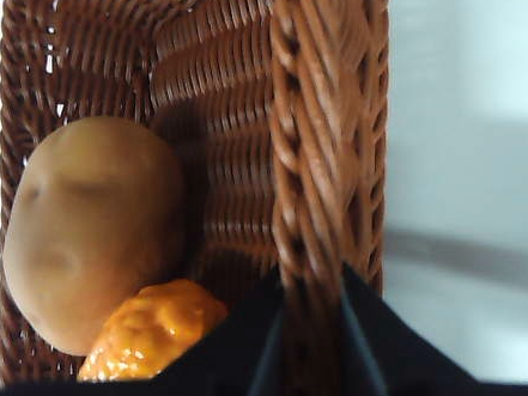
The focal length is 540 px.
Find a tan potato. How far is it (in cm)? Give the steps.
Pixel: (85, 223)
Opposite edges: (25, 168), (147, 283)
Size in the image = sqrt((147 - 25)**2 + (283 - 168)**2) = 168 px
True size ~ 6.4 cm
Depth = focal length * true size / size in the image = 540 * 6.4 / 168 = 20.6 cm
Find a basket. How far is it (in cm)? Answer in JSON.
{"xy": [326, 103], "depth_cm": 11.2}
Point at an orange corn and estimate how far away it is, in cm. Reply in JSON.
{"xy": [152, 330], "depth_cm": 17.4}
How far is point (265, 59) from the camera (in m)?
0.207
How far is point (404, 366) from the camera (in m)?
0.084
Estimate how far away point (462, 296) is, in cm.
18.7
